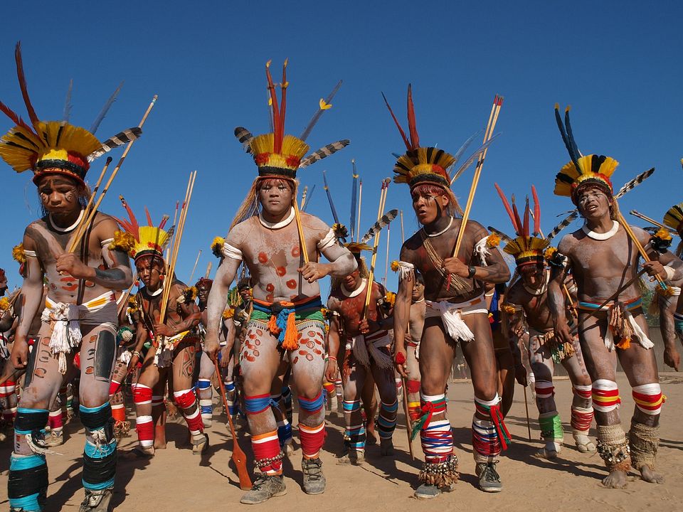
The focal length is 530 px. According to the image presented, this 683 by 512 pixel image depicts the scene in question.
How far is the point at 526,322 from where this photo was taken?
22.8ft

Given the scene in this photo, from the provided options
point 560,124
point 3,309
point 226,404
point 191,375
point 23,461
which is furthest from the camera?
point 3,309

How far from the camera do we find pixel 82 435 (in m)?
7.85

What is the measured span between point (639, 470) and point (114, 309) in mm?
4467

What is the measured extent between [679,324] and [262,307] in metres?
4.92

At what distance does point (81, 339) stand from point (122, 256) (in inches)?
27.0

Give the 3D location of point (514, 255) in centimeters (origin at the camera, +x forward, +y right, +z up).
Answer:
(670, 220, 0)

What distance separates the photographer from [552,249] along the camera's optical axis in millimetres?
5879

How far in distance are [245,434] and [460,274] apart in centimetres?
476

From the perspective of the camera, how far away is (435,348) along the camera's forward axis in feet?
14.3

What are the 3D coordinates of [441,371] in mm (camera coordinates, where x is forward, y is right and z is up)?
(4305, 815, -943)

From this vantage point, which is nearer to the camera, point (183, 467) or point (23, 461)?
point (23, 461)

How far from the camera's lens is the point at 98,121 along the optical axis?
446 centimetres

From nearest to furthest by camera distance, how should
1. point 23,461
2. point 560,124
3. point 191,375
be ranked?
point 23,461 → point 560,124 → point 191,375

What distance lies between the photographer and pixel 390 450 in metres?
5.87

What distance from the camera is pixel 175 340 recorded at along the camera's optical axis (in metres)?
6.35

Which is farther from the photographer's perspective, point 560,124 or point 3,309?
point 3,309

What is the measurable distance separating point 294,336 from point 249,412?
27.4 inches

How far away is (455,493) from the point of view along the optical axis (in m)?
4.09

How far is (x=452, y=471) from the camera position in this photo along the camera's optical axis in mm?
4113

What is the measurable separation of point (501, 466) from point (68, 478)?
162 inches

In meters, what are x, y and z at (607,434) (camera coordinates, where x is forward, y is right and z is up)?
(4.28, 2.16, -1.45)
